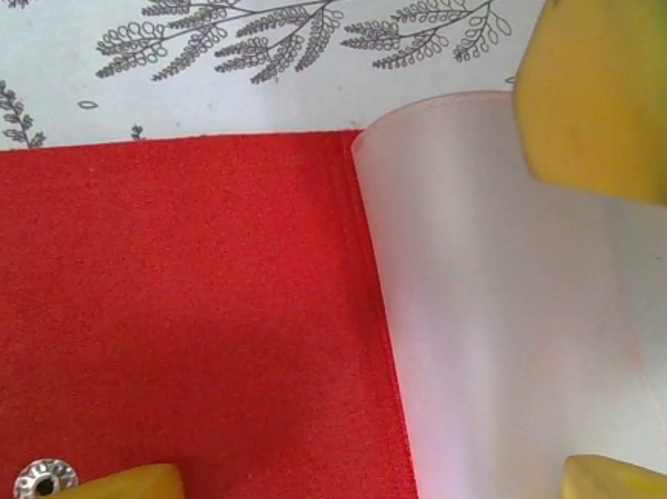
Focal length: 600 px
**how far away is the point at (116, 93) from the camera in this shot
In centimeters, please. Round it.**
Roughly 12 cm.

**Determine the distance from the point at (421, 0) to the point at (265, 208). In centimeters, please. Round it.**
Roughly 6 cm.

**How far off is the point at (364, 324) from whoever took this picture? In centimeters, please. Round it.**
Roughly 11 cm.

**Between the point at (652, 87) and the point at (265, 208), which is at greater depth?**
The point at (265, 208).

